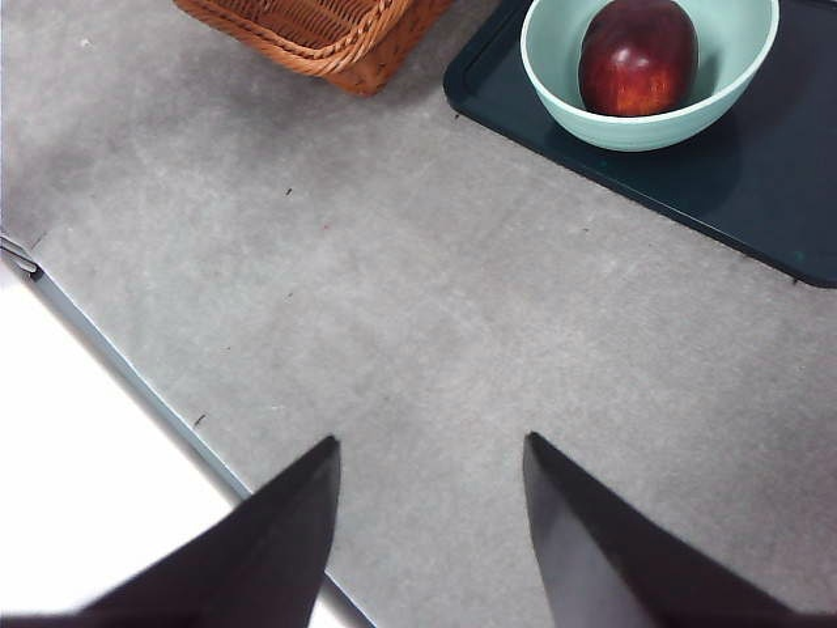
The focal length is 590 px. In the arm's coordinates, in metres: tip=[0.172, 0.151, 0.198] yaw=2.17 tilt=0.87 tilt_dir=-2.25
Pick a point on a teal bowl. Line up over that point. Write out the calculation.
Teal bowl: at (649, 124)
Where the gripper would land: (551, 534)
Gap right in the picture: about 0.068 m
Gap up in the picture: about 0.175 m
Picture right, in the arm's axes = (cos(yaw), sin(yaw)) = (cos(2.17), sin(2.17)) = (-0.564, 0.826)
Picture up, in the arm's axes = (-sin(yaw), cos(yaw)) = (-0.826, -0.564)
Move = gap right * picture right + gap up * picture up = 0.068 * (-0.564, 0.826) + 0.175 * (-0.826, -0.564) = (-0.183, -0.043) m
Goal = tip + move = (0.172, 0.151) + (-0.183, -0.043) = (-0.011, 0.108) m
Distance to move = sqrt((-0.183)^2 + (-0.043)^2) = 0.188 m
Lined up to begin with (within 0.02 m)? 0.188 >= 0.02, so no
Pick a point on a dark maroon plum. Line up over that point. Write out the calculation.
Dark maroon plum: at (638, 56)
Where the gripper would land: (551, 534)
Gap right in the picture: about 0.069 m
Gap up in the picture: about 0.212 m
Picture right, in the arm's axes = (cos(yaw), sin(yaw)) = (cos(2.17), sin(2.17)) = (-0.564, 0.826)
Picture up, in the arm's axes = (-sin(yaw), cos(yaw)) = (-0.826, -0.564)
Move = gap right * picture right + gap up * picture up = 0.069 * (-0.564, 0.826) + 0.212 * (-0.826, -0.564) = (-0.214, -0.063) m
Goal = tip + move = (0.172, 0.151) + (-0.214, -0.063) = (-0.042, 0.088) m
Distance to move = sqrt((-0.214)^2 + (-0.063)^2) = 0.223 m
Lined up to begin with (within 0.02 m)? 0.223 >= 0.02, so no
